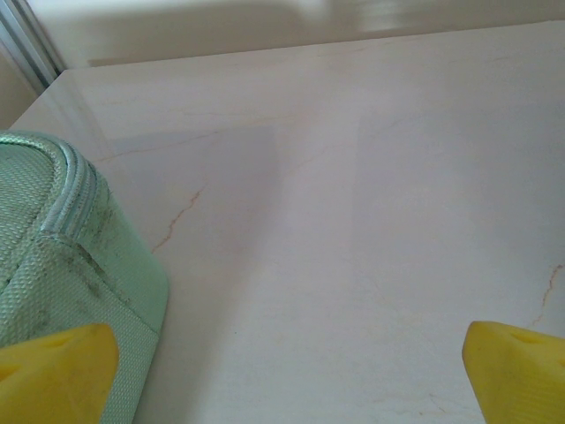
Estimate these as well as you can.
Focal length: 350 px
Is the green pouch at [52, 257] within 4 cm of the gripper's line of approach?
(A) Yes
(B) No
Answer:
B
